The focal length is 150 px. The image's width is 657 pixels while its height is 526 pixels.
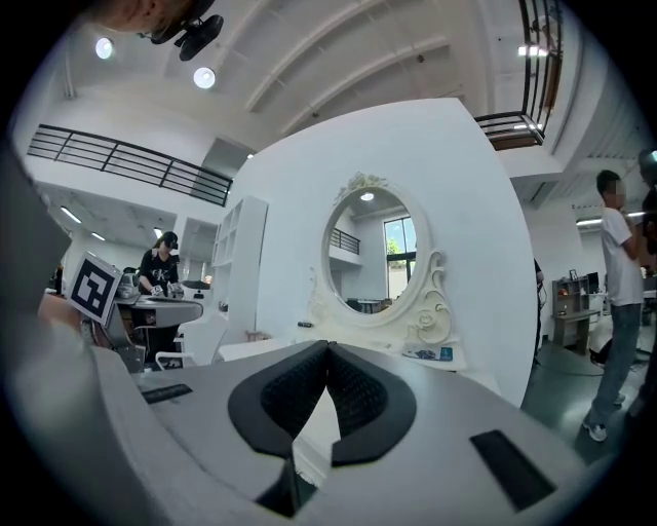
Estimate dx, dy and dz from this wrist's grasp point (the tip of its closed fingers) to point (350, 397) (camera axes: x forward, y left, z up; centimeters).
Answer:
(-3.0, -2.1, -3.0)

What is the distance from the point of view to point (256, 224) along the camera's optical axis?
134.9 cm

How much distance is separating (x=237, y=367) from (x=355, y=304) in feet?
2.14

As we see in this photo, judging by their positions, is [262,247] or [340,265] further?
[262,247]

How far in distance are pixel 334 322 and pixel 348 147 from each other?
3.353 ft

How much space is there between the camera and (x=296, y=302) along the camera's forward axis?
3.047 feet

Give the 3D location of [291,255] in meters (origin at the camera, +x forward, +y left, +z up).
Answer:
(1.033, 0.248, 0.049)

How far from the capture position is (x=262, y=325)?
1.18 m

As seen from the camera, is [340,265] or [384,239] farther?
[340,265]

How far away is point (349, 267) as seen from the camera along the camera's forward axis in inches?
29.21

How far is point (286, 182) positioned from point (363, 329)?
1.31 metres

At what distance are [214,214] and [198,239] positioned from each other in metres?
0.72

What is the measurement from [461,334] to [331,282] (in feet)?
1.93

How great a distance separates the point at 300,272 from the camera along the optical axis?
936 millimetres

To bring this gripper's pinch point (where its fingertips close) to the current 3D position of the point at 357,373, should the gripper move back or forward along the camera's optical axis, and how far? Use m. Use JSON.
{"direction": "back", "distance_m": 0.033}

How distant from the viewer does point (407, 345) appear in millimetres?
446

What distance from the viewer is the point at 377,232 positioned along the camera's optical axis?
2.212 ft

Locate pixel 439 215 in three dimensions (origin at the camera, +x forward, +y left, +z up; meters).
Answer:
(0.487, -0.416, 0.175)

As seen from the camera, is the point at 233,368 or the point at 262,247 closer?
the point at 233,368

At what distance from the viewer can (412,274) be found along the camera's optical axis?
49.4 centimetres

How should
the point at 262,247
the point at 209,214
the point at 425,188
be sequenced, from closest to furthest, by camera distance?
1. the point at 425,188
2. the point at 262,247
3. the point at 209,214

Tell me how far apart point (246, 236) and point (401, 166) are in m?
1.27

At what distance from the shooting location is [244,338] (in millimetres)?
1166

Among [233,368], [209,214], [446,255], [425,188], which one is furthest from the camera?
[209,214]

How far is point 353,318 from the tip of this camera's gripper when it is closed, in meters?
0.55

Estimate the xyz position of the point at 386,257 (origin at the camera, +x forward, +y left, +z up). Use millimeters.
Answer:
(629, -249, 22)

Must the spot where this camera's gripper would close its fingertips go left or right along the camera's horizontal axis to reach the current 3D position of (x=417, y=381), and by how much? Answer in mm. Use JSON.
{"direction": "right", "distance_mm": 49}
